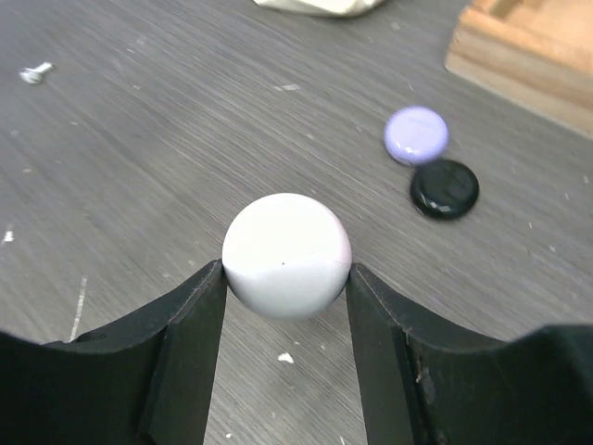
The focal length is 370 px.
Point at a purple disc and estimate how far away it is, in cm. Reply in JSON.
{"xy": [417, 133], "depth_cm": 28.2}
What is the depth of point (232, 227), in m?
0.137
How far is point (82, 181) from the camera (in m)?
0.340
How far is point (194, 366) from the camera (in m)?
0.101
